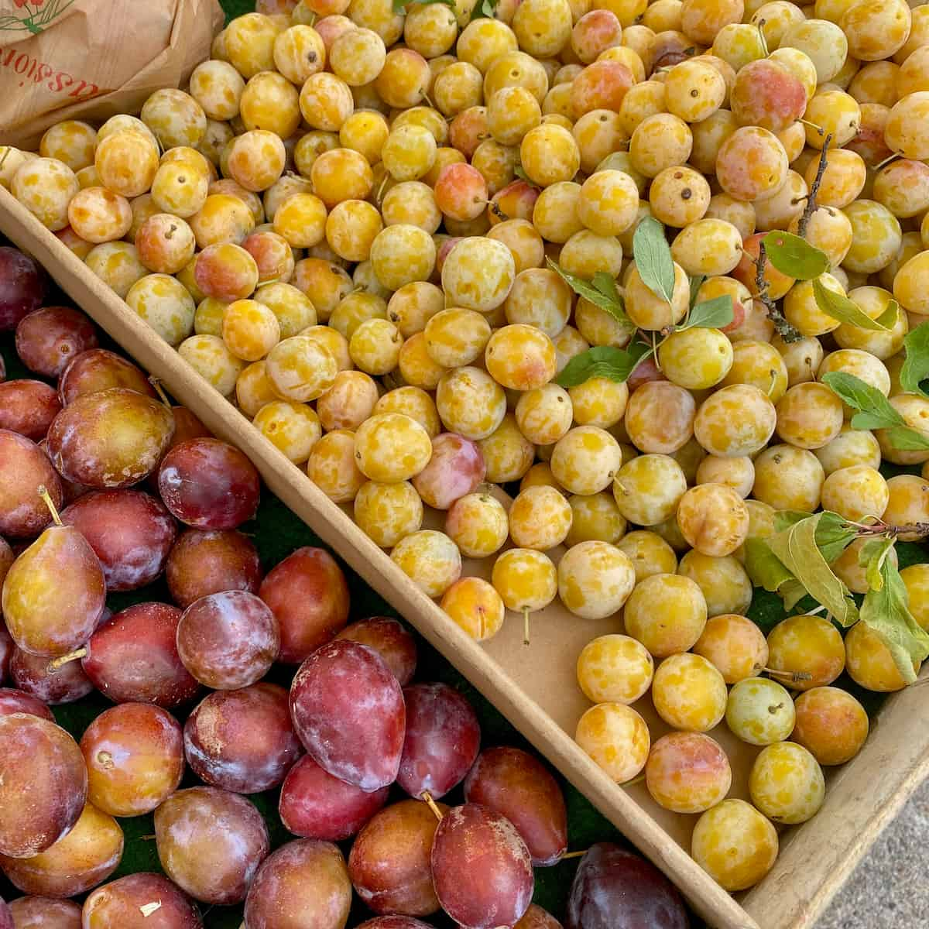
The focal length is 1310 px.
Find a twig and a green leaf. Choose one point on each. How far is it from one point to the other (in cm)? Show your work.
Twig: pixel (814, 189), depth ≈ 51.4 cm
Green leaf: pixel (813, 568), depth ≈ 46.8 cm
Difference in the image plane ≈ 14.6 cm
Depth difference = 51.4 - 46.8 = 4.6 cm
Total distance = √(difference in the image plane² + depth difference²) = √(14.6² + 4.6²) = 15.3 cm
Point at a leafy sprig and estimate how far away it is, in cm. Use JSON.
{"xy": [615, 307], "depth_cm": 51.2}
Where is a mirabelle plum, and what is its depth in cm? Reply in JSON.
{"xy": [734, 845], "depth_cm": 46.7}
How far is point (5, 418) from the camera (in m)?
0.533
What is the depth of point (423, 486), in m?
0.513
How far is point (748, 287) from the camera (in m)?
0.530
